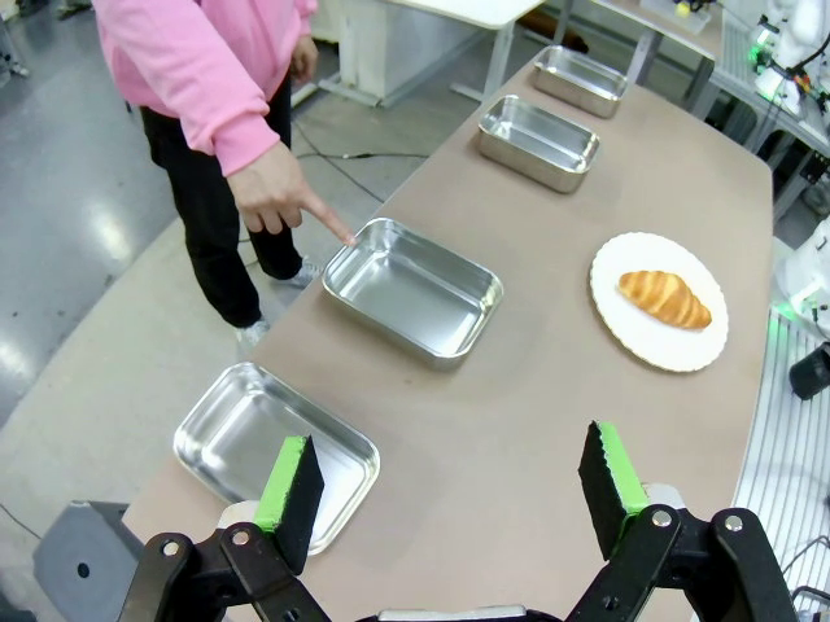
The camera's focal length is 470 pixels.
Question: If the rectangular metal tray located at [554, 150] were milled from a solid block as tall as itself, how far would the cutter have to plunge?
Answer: approx. 5 cm

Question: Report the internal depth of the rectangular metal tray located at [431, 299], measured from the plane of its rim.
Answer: approx. 5 cm

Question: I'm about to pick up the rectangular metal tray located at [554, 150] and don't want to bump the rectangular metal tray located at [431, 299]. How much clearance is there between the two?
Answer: approx. 22 cm

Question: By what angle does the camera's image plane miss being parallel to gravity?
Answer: approx. 59 deg

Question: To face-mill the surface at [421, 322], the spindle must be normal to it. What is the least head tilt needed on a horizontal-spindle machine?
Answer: approx. 89 deg

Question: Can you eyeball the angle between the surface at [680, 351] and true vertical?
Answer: approx. 83 deg

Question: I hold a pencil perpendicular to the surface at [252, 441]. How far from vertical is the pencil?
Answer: approx. 1 deg

